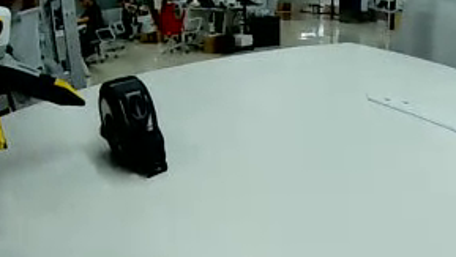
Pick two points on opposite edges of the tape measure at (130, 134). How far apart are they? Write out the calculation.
Real size ≈ 10.1 cm
Endpoints: (114, 78), (143, 174)
Size in pixels = √((143 − 114)² + (174 − 78)²) = 100 px
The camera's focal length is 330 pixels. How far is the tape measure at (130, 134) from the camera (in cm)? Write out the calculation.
Depth = focal length × real size ÷ size in pixels = 330 × 10.1 ÷ 100 = 33.3 cm
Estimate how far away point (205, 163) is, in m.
0.340
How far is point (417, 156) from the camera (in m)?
0.338
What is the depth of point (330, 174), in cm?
31.3
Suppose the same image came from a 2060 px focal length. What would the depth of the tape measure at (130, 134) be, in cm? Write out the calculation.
Depth = focal length × real size ÷ size in pixels = 2060 × 10.1 ÷ 100 = 208.1 cm
